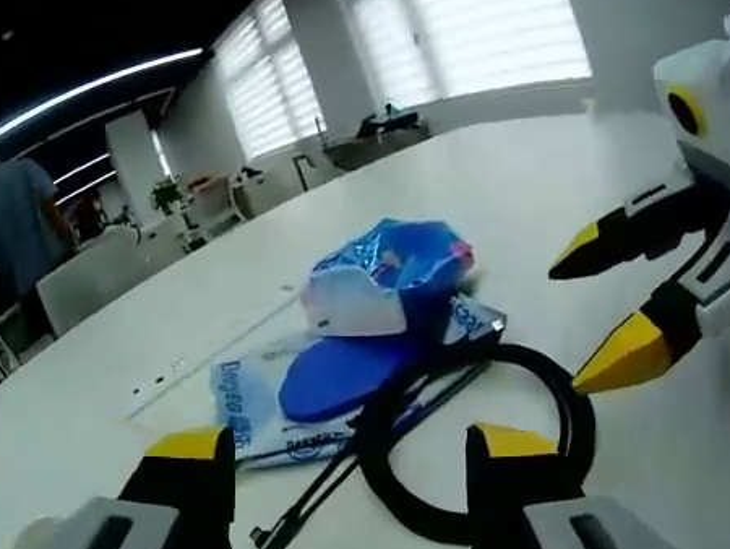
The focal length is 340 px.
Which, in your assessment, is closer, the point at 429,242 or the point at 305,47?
the point at 429,242

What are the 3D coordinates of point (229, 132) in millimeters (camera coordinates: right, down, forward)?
(-1955, -2055, 4406)

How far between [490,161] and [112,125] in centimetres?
607.4

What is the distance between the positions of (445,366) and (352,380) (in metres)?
0.07

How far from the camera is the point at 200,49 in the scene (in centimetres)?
347.8

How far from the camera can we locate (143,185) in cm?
476.5

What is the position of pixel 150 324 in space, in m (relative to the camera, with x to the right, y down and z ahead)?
(-0.458, 0.107, 0.627)

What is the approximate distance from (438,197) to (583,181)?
305mm

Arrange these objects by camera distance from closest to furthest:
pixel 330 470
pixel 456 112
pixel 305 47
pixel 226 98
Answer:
pixel 330 470
pixel 456 112
pixel 305 47
pixel 226 98

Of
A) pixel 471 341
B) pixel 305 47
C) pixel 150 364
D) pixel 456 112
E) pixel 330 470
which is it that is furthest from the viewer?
pixel 305 47

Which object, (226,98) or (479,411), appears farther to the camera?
(226,98)

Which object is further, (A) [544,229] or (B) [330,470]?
(A) [544,229]

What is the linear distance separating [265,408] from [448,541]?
17.1 centimetres

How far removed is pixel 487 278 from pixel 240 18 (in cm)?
447.1

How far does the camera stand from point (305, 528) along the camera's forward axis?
16.2cm

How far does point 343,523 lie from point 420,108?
8.497 ft

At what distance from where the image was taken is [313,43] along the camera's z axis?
2.65 m

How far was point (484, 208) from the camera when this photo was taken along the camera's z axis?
0.55 m

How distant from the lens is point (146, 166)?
478.8 cm

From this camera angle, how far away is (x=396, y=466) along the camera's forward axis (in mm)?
188

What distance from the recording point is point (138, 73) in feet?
10.26

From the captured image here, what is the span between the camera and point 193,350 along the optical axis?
0.43m

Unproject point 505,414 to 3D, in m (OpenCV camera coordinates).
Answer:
(0.089, 0.089, 0.193)
